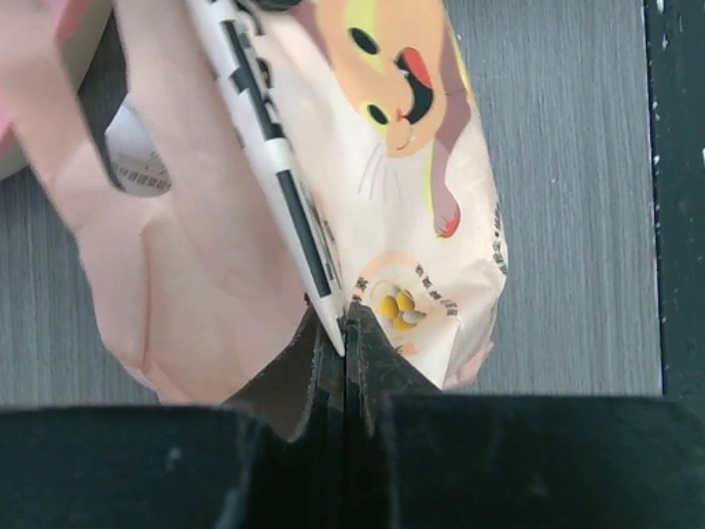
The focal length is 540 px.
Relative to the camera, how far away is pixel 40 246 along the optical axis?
0.270 meters

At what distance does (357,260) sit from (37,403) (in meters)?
0.210

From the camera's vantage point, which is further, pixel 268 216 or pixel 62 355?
pixel 62 355

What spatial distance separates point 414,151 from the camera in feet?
0.569

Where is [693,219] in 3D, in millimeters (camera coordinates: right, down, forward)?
(191, -25, 298)

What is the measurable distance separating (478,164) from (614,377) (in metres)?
0.168

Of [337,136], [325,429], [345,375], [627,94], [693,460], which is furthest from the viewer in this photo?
[627,94]

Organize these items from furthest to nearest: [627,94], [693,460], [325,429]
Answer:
[627,94], [325,429], [693,460]

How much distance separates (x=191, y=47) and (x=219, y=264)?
0.206 feet

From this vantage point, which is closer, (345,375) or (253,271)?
(345,375)

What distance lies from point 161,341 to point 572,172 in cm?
23.0

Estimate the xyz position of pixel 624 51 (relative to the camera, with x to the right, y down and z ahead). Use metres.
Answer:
(0.152, -0.119, 0.295)

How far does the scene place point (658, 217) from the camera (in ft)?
0.972

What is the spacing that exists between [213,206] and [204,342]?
45 millimetres

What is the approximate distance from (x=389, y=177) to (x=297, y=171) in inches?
2.11

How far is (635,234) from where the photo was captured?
29.5cm

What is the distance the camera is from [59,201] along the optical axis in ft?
0.540

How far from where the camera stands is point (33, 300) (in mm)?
270

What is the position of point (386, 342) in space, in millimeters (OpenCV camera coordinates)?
(7, 16, 112)

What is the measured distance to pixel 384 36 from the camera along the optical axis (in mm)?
165

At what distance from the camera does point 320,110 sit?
0.483 feet

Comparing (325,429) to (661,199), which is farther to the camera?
(661,199)

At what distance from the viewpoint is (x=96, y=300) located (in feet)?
0.555
